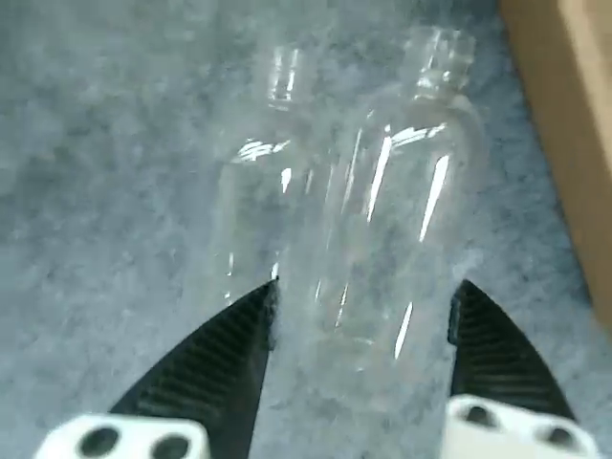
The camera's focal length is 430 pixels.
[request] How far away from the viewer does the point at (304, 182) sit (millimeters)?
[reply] I'd say 150 millimeters.
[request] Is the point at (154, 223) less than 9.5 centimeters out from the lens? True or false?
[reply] False.
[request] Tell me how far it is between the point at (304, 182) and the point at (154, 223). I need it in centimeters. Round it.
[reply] That's roughly 6 centimeters.
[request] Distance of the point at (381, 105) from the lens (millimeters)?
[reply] 141 millimeters, roughly.
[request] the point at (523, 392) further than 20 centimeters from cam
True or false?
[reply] False.
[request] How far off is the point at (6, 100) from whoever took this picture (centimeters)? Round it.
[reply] It's roughly 15 centimeters from the lens.
